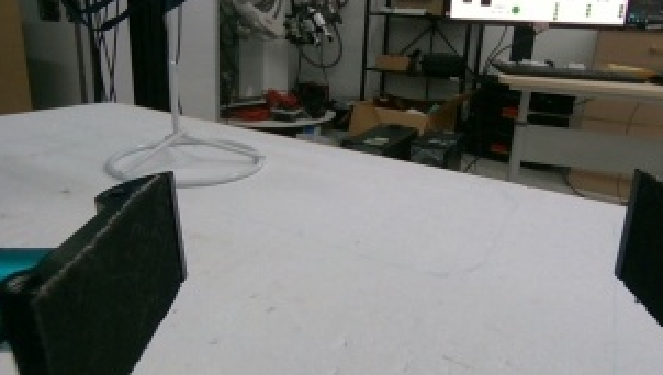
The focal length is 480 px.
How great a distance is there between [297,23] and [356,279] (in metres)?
3.065

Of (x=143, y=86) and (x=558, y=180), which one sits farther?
(x=558, y=180)

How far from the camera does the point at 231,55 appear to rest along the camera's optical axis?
3.172 m

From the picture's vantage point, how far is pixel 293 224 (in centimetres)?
32.6

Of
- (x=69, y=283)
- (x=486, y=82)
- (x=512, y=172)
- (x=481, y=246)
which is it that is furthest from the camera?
(x=486, y=82)

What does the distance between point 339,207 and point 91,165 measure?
22.9 centimetres

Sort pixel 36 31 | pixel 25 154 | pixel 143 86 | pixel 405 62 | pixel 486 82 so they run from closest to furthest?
pixel 25 154, pixel 143 86, pixel 36 31, pixel 486 82, pixel 405 62

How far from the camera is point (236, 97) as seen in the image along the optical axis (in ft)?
10.598

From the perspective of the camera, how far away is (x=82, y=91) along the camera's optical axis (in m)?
2.162

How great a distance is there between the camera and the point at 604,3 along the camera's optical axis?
1.510 meters

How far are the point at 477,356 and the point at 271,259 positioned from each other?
0.126m

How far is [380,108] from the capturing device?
2.773m

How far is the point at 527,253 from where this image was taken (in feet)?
0.980

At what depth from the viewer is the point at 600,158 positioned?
5.661 ft

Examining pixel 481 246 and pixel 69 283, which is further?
pixel 481 246

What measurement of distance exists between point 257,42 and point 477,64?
56.70 inches

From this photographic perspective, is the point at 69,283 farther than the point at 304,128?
No

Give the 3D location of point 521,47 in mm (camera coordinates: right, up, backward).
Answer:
(699, 517, -1712)

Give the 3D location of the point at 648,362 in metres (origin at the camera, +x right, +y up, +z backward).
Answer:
(0.138, -0.076, -0.203)

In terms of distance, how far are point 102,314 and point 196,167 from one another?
1.234 ft

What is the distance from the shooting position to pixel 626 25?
1.531 meters

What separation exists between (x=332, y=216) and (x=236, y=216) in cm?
6.7

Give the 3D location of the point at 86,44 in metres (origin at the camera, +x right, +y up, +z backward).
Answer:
(-1.058, 0.618, -2.076)
